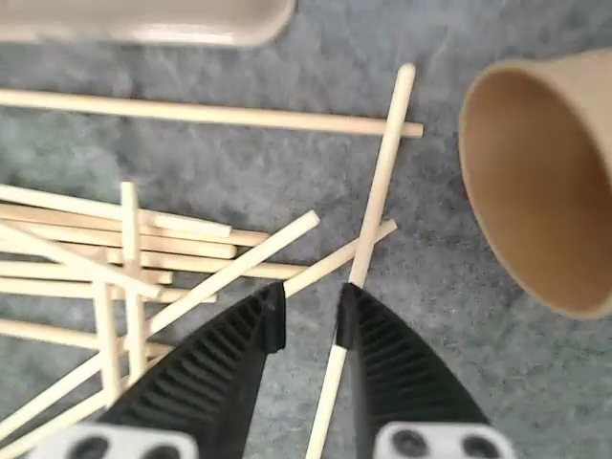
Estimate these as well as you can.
What's the 3D distance the long chopstick at pixel 382,172 to point 301,103 (cm)? -> 3.9 centimetres.
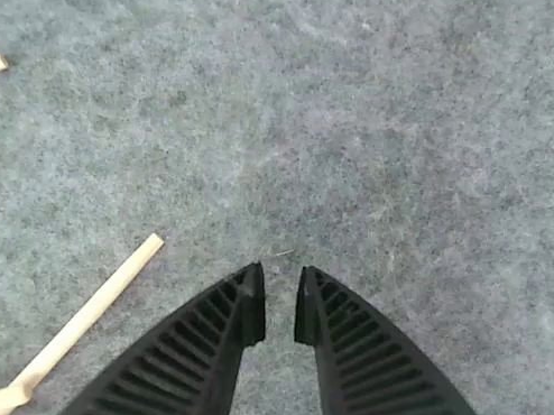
What's the 3D distance the mat at pixel 441,101 to point 117,55 (cm)? -> 10.0 centimetres.
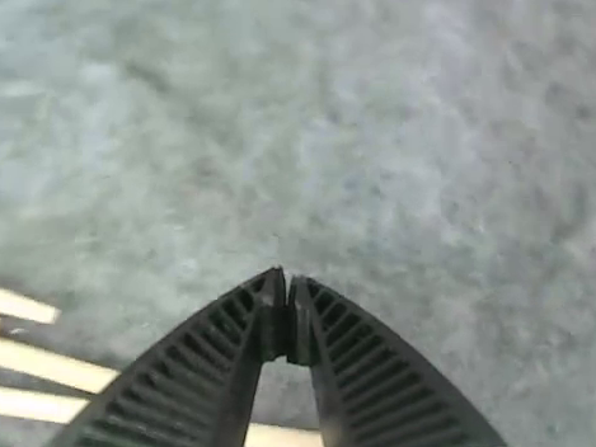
What's the 3D distance point 474,69 to point 189,67 (cm)? -> 7.2 centimetres.
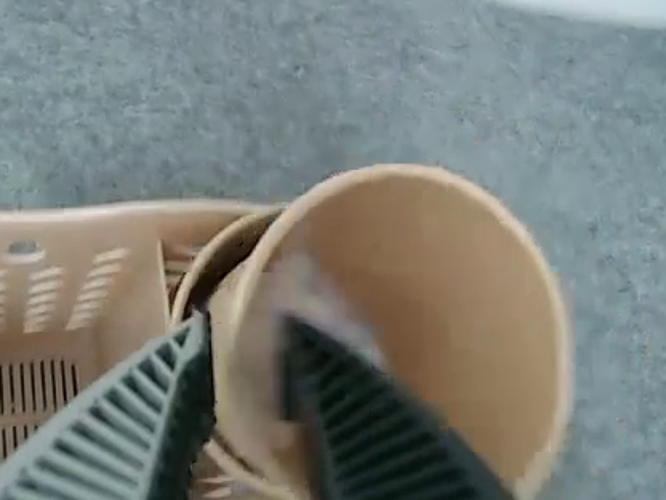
What's the 3D distance point 325,130 to point 372,148 (cm)? -> 2.6 centimetres.
